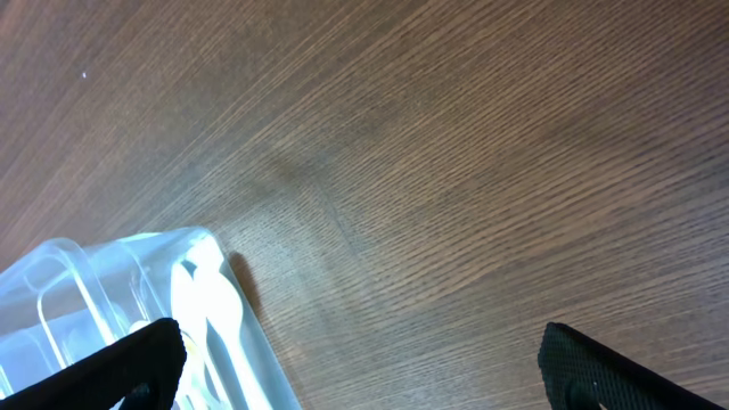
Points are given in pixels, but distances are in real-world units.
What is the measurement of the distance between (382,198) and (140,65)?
20.9 centimetres

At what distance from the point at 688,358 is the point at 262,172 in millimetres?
250

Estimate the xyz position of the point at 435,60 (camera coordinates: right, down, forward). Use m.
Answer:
(0.039, -0.075, 0.194)

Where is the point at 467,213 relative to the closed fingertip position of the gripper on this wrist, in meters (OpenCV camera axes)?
(0.058, -0.030, 0.105)

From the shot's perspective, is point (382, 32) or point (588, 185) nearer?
point (588, 185)

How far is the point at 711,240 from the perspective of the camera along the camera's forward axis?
162 millimetres

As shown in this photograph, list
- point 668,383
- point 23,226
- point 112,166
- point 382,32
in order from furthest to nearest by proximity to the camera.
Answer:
point 23,226 > point 112,166 > point 382,32 > point 668,383

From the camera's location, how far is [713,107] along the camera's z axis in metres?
0.155

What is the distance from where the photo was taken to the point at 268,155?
0.242 meters

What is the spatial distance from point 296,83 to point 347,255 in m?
0.111

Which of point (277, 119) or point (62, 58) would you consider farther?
point (62, 58)

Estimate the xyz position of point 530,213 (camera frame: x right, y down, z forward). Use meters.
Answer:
(0.086, 0.005, 0.188)

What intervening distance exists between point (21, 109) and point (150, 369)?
0.385m

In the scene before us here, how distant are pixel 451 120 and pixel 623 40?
81 mm

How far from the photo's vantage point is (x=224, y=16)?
0.237 m

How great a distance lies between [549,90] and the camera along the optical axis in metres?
0.176

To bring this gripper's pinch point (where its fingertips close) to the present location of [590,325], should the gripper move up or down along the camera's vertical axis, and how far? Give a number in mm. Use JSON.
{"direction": "down", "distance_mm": 27}

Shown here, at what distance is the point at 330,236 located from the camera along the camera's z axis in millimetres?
234

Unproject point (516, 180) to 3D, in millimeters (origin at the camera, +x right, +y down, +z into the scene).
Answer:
(79, -12, 188)

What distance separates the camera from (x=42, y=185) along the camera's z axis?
340mm

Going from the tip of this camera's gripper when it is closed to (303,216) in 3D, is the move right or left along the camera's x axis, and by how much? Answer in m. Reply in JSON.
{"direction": "left", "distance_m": 0.037}

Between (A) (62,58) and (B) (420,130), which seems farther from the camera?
(A) (62,58)

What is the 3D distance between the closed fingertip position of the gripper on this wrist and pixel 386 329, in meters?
0.143

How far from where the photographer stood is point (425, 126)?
201 mm

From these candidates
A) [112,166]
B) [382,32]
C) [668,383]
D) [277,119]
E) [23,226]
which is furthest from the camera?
[23,226]

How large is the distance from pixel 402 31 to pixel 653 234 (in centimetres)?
15.8

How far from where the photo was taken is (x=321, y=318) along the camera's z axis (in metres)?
0.246
